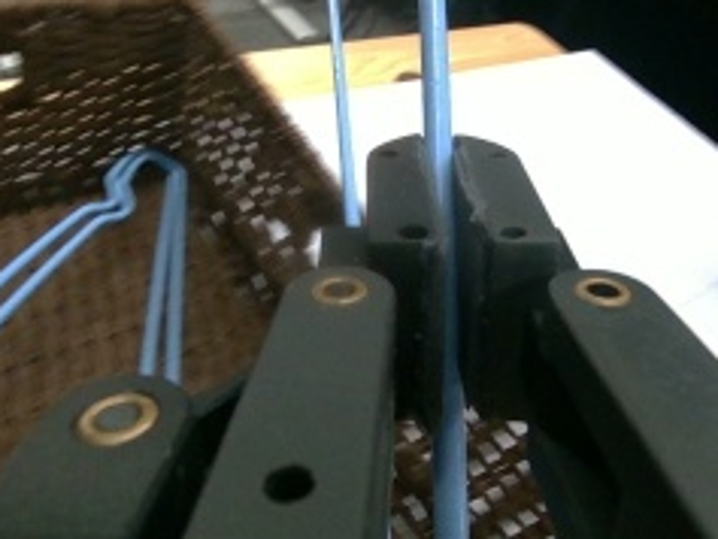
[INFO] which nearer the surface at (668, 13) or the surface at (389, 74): The surface at (389, 74).
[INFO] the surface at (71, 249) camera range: 14.3 inches.
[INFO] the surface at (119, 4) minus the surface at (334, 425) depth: 10.9 inches.
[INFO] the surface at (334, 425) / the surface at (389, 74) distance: 24.1 inches.
